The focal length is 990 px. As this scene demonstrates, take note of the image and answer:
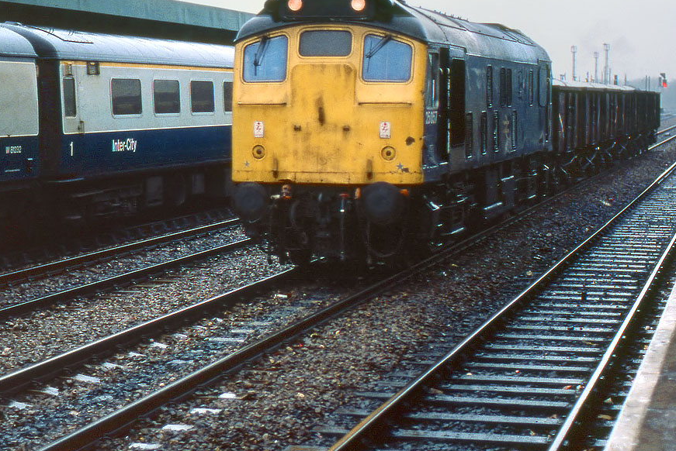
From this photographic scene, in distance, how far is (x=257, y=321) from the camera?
9.84 m

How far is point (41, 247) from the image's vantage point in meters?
14.6

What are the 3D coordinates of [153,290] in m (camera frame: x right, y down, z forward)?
(-2.08, 0.74, 11.29)

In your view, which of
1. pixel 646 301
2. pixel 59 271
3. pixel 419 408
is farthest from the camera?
pixel 59 271

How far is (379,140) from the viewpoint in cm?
1104

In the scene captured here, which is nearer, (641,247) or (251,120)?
(251,120)

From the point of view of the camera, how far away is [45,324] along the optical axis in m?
9.74

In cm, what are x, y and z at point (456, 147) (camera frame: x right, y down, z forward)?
(148, -97, 1225)

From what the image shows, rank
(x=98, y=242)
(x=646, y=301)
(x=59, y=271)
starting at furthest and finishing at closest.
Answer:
(x=98, y=242) > (x=59, y=271) > (x=646, y=301)

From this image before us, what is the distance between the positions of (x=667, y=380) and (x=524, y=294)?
12.0 ft

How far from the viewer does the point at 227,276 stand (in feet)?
40.0

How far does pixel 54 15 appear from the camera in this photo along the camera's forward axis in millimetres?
22601

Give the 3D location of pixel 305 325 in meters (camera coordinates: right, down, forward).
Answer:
(-0.31, 0.94, 9.37)

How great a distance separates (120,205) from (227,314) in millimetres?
6935

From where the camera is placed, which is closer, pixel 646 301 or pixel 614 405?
pixel 614 405

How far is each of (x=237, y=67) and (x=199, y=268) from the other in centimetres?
265

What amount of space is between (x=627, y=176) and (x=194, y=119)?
1497cm

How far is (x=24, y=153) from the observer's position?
13826mm

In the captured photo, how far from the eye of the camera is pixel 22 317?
10039mm

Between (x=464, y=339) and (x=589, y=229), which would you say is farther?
(x=589, y=229)

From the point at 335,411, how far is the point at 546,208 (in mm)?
12949

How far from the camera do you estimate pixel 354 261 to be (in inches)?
474

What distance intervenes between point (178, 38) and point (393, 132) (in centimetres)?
1912
